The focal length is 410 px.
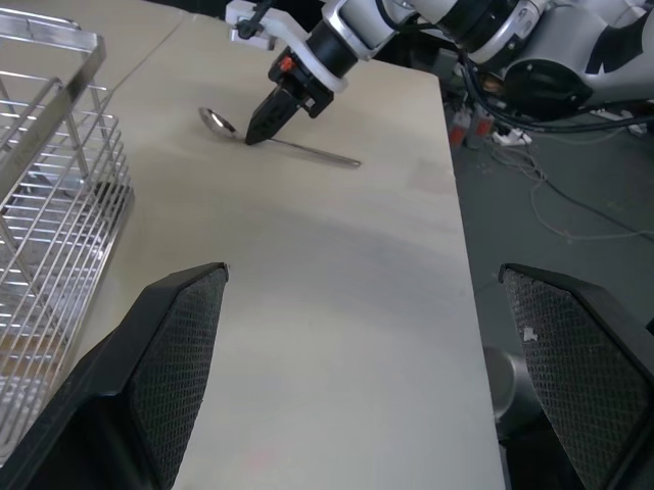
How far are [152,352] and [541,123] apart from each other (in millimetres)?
396

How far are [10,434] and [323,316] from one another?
0.19 meters

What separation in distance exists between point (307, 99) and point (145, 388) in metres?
0.35

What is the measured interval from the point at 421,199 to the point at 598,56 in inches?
7.30

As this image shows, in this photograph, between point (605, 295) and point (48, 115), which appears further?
point (48, 115)

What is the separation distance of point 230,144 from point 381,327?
0.789ft

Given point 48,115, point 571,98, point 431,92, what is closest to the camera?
point 48,115

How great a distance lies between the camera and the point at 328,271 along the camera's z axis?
328 mm

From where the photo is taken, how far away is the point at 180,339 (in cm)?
7.4

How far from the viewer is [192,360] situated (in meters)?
0.08

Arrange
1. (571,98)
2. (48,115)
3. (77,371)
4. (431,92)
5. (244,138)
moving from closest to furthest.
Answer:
(77,371)
(48,115)
(571,98)
(244,138)
(431,92)

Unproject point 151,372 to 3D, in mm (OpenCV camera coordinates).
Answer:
(-28, 20, 63)

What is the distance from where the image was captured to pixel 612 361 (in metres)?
0.06

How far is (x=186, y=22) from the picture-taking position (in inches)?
22.88

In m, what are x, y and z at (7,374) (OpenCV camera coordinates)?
(-0.177, 0.070, 0.220)

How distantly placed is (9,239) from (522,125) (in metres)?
0.38

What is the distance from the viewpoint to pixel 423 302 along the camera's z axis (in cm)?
32.7

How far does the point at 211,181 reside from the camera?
14.47 inches

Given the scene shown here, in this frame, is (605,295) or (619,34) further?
(619,34)

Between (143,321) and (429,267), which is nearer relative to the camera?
(143,321)

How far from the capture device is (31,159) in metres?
0.16

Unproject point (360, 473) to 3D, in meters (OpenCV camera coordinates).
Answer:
(0.019, 0.132, 0.232)

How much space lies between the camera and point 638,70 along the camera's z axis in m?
0.29
